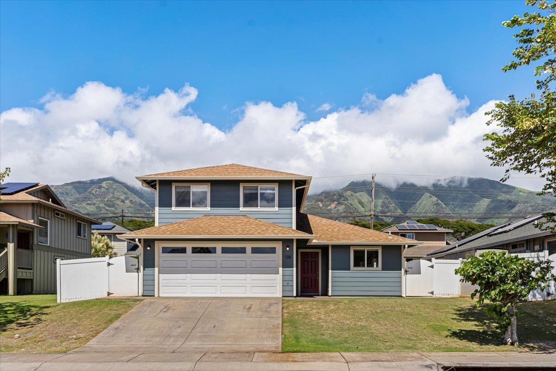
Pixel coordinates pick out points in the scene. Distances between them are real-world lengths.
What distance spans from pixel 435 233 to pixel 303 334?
166 ft

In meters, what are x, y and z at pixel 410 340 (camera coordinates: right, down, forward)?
(3.75, 4.38, 14.09)

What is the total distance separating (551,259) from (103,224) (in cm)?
4874

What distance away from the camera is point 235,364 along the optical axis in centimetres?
1130

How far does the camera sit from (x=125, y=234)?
2031cm

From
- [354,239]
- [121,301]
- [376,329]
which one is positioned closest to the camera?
[376,329]

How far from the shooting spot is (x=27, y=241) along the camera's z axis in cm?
2733

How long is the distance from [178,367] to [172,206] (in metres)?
12.5

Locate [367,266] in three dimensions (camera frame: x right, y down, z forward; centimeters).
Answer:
(409, 371, 2269)

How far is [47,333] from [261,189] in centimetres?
1113

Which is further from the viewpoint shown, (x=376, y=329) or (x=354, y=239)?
(x=354, y=239)

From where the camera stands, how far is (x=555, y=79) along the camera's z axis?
49.7 feet

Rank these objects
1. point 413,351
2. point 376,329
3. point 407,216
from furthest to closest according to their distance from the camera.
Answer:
point 407,216, point 376,329, point 413,351

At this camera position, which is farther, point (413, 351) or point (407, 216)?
point (407, 216)

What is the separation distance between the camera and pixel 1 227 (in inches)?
1005

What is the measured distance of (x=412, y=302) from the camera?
19734 mm

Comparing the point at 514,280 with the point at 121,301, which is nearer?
the point at 514,280

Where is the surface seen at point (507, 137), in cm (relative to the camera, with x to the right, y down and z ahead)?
(695, -145, 1505)

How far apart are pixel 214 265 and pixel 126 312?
15.4 ft

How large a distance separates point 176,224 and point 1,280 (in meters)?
9.69

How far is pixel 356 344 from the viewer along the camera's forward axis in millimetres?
13500

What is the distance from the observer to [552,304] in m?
18.4

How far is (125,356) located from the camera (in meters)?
12.1
